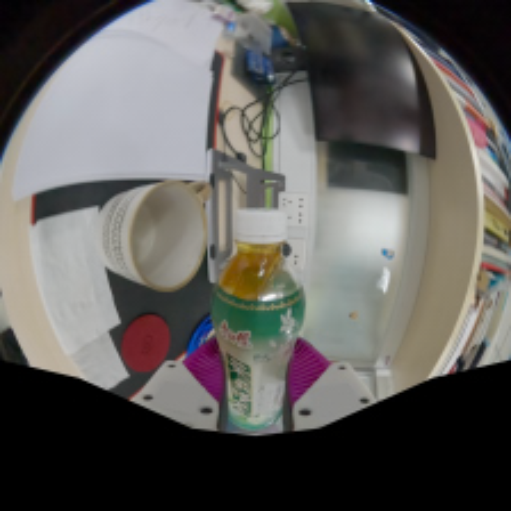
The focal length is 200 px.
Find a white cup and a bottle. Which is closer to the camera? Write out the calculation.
White cup: pixel (156, 236), depth ≈ 20.6 cm
Bottle: pixel (258, 304), depth ≈ 8.8 cm
Compare the depths: 8.8 < 20.6
Answer: bottle
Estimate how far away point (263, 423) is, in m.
0.13
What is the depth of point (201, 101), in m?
0.24
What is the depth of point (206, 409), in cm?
6.4
